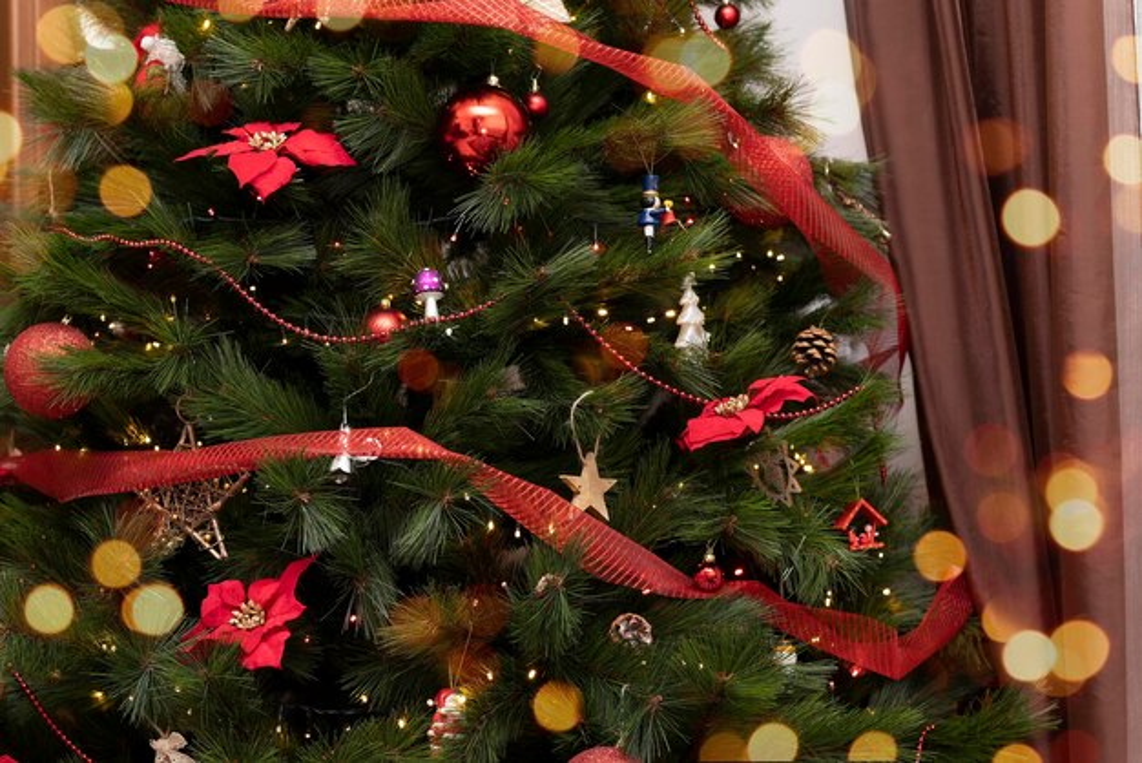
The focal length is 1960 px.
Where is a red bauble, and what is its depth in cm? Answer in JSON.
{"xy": [480, 126], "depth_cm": 176.3}
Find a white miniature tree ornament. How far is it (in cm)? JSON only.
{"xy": [690, 318], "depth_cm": 184.9}
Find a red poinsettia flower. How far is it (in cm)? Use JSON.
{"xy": [274, 154], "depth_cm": 175.9}
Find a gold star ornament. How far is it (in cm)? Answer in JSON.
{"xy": [590, 488], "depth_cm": 177.4}
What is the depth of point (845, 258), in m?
1.948
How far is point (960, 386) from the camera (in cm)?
207.6
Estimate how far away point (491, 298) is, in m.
1.749
